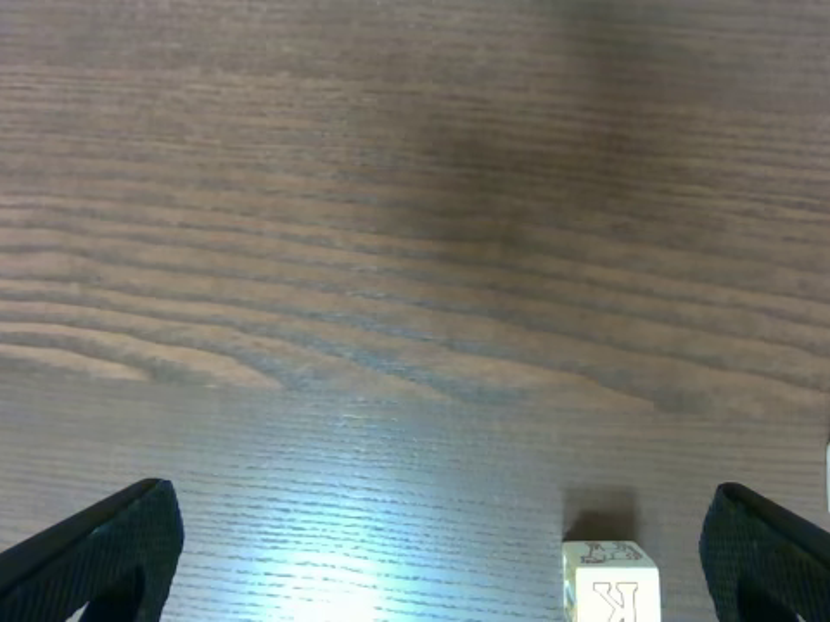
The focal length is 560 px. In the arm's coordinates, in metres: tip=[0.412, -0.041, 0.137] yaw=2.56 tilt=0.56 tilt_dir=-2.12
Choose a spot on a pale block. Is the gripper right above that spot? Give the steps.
Pale block: at (611, 572)
Spot straight below the gripper: (441, 427)
Gap right in the picture ≈ 0.062 m
Gap up in the picture ≈ -0.049 m
Picture right, in the arm's axes = (cos(yaw), sin(yaw)) = (cos(2.56), sin(2.56)) = (-0.836, 0.549)
Picture up, in the arm's axes = (-sin(yaw), cos(yaw)) = (-0.549, -0.836)
Move = gap right × picture right + gap up × picture up = 0.062 × (-0.836, 0.549) + (-0.049) × (-0.549, -0.836) = (-0.025, 0.075) m
New position = tip + move = (0.412, -0.041) + (-0.025, 0.075) = (0.387, 0.034) m
Length of the move = √((-0.025)² + 0.075²) = 0.079 m
Lined up (within 0.02 m)? 0.079 ≥ 0.02, so no
